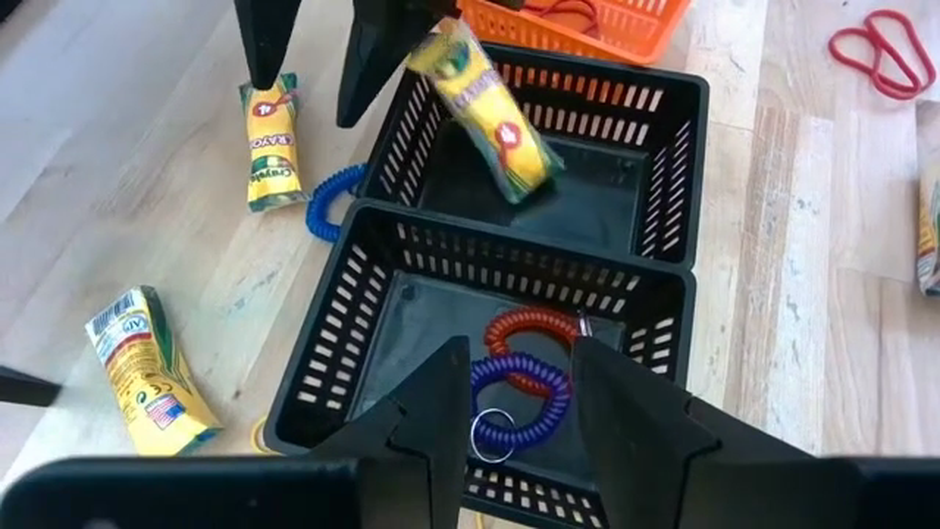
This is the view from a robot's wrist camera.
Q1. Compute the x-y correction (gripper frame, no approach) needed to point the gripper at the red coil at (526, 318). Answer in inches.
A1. 0.6 inches to the right, 1.9 inches down.

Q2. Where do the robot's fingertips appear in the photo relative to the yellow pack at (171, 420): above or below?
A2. Above.

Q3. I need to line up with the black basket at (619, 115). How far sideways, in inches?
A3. 2.8 inches to the right.

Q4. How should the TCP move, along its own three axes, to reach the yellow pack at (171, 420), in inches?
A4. 5.8 inches to the left, 3.2 inches down, 3.1 inches forward.

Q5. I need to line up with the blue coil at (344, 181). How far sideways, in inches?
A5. 3.5 inches to the left.

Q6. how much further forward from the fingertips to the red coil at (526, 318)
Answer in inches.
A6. 4.7 inches.

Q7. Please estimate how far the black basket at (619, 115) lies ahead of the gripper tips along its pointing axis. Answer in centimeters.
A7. 18.5 centimeters.

